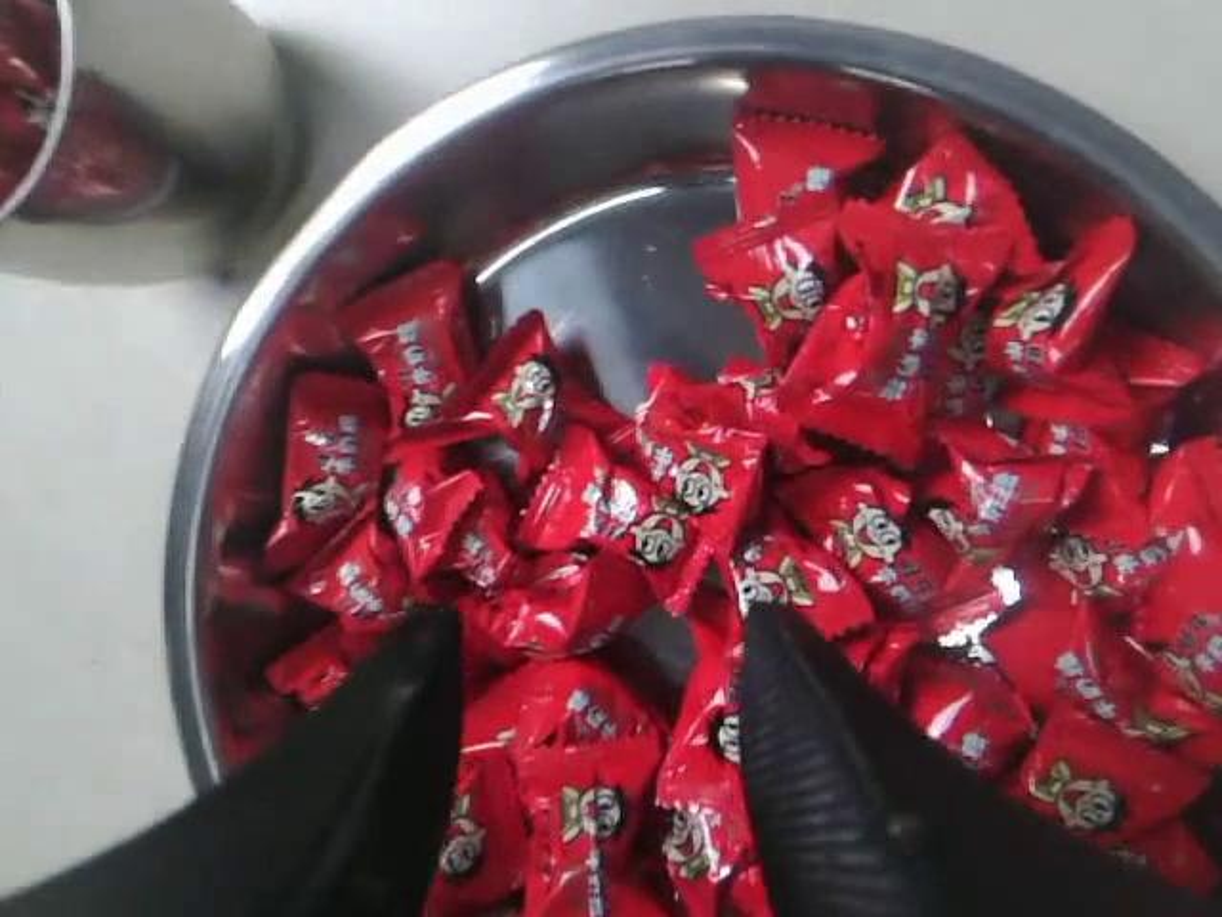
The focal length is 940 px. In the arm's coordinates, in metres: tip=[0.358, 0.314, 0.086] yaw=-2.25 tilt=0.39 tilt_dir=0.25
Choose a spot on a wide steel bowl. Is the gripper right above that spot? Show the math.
Wide steel bowl: at (569, 172)
Spot straight below the gripper: (717, 530)
Gap right in the picture ~ -0.036 m
Gap up in the picture ~ 0.074 m
Picture right, in the arm's axes = (cos(yaw), sin(yaw)) = (cos(-2.25), sin(-2.25)) = (-0.628, -0.778)
Picture up, in the arm's axes = (-sin(yaw), cos(yaw)) = (0.778, -0.628)
Move = gap right * picture right + gap up * picture up = -0.036 * (-0.628, -0.778) + 0.074 * (0.778, -0.628) = (0.080, -0.018) m
Target = tip + move = (0.358, 0.314) + (0.080, -0.018) = (0.438, 0.296) m
Distance to move = sqrt(0.080**2 + (-0.018)**2) = 0.082 m
Lined up (within 0.02 m)? 0.082 >= 0.02, so no
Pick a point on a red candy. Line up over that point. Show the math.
Red candy: at (337, 411)
Spot straight below the gripper: (717, 530)
Gap right in the picture ~ -0.088 m
Gap up in the picture ~ 0.020 m
Picture right, in the arm's axes = (cos(yaw), sin(yaw)) = (cos(-2.25), sin(-2.25)) = (-0.628, -0.778)
Picture up, in the arm's axes = (-sin(yaw), cos(yaw)) = (0.778, -0.628)
Move = gap right * picture right + gap up * picture up = -0.088 * (-0.628, -0.778) + 0.020 * (0.778, -0.628) = (0.071, 0.056) m
Target = tip + move = (0.358, 0.314) + (0.071, 0.056) = (0.429, 0.370) m
Distance to move = sqrt(0.071**2 + 0.056**2) = 0.090 m
Lined up before moving (within 0.02 m)? 0.090 >= 0.02, so no
